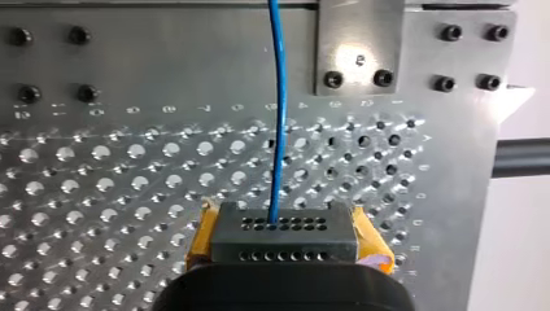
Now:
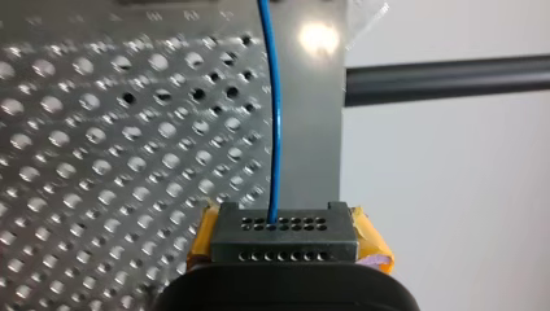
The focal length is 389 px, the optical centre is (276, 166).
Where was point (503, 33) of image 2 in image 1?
out of view
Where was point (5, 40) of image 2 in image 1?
[211, 124]
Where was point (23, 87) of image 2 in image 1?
[219, 163]
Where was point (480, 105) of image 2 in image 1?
out of view
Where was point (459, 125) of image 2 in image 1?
out of view
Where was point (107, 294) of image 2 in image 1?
out of view
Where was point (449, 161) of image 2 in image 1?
out of view
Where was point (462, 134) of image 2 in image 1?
out of view
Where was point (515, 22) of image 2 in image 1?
out of view
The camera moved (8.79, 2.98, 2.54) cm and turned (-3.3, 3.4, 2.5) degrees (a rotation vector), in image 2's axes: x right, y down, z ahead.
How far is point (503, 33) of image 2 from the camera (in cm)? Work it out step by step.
Match in image 1: out of view, so can't triangulate
Depth ≈ 30.4 cm
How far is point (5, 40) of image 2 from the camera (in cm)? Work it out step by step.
Match in image 1: (211, 124)
Lens distortion: small
Corrected for the turn = (211, 124) rotated by (3.3, -3.4, -2.5) degrees = (184, 104)
Disparity in x = 184 − 5 = 179 px
Pixels from centre = 184 − 276 = -92 px
Depth = (focal length × move right − pixels from centre × move ahead) / disparity = (389 × 8.79 − (-92) × 2.54) / 179 = (3419.31 − (-233.68)) / 179 = 3652.99 / 179 = 20.4 cm
